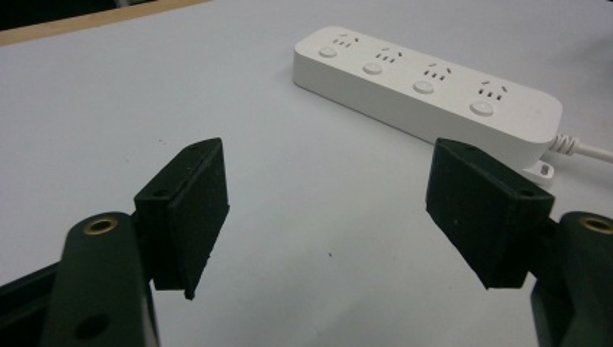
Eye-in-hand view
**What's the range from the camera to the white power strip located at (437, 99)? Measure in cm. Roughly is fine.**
22 cm.

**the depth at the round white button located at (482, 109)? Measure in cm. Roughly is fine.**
21 cm.

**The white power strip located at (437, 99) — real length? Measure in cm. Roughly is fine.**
20 cm.

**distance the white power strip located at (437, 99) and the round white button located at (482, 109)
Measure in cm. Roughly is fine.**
3 cm.

